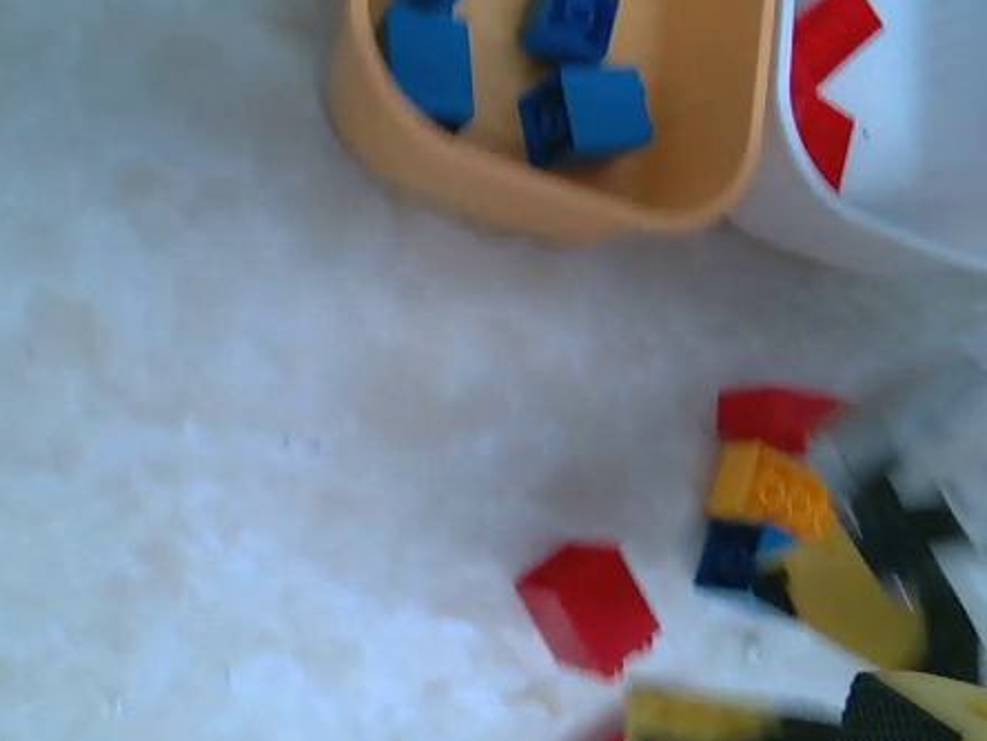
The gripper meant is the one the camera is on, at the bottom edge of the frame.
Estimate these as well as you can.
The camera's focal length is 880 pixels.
In the wrist camera image, what side-to-side and up-down translation aligns the tool tip with the small blue square brick at pixel <568, 27>?

Right: 6.3 centimeters; up: 5.0 centimeters.

What's the spacing between the jaw tips and the red lego at pixel <584, 600>?

About 23.2 centimeters.

How far should I advance the hand so its fingertips are level with the small blue square brick at pixel <568, 27>?

About 30.9 centimeters.

